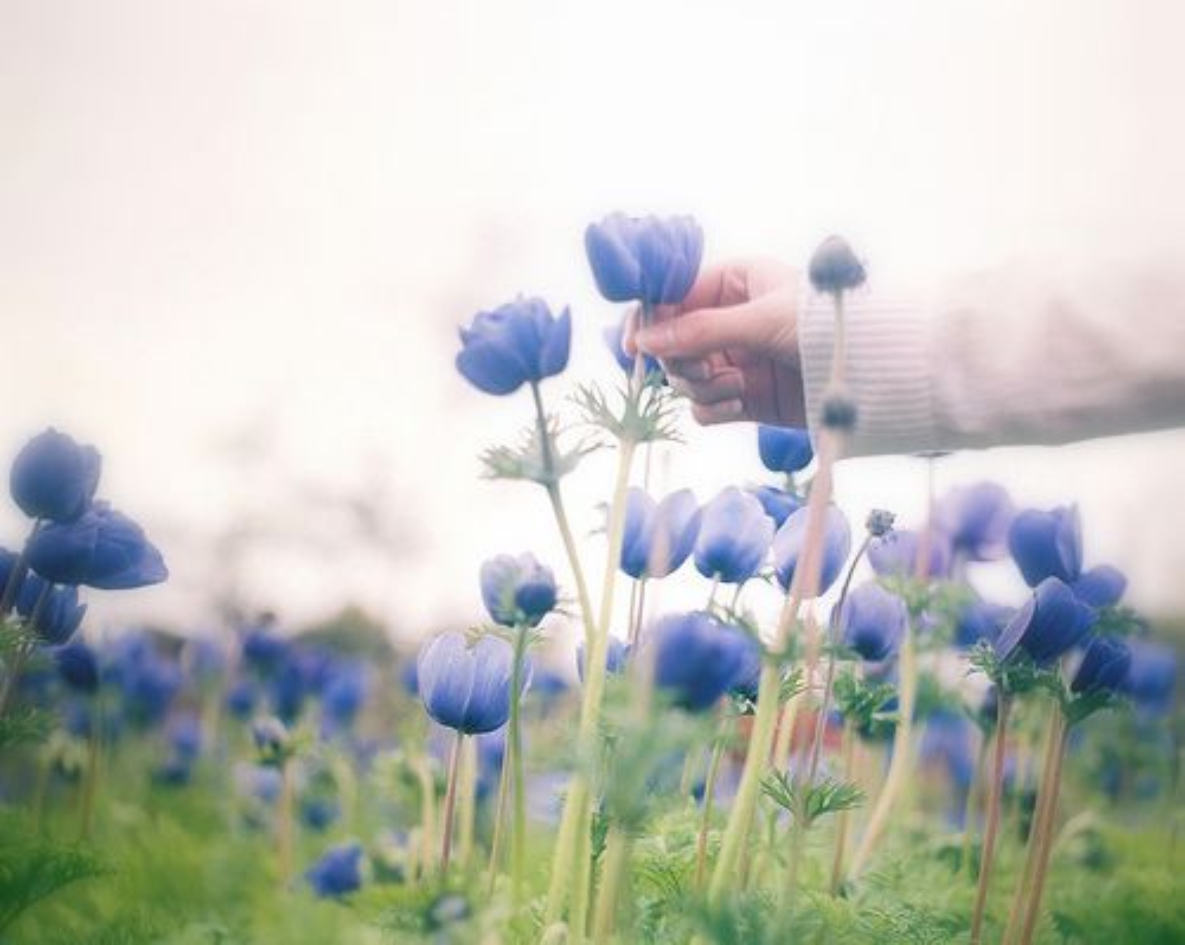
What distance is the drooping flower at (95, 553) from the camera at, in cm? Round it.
101 centimetres
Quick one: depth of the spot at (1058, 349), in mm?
1003 millimetres
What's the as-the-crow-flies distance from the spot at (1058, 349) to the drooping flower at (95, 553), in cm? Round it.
51 centimetres
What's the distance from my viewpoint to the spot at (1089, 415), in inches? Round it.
40 inches
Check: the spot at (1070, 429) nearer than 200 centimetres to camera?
yes
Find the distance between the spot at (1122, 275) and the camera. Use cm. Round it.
100 centimetres
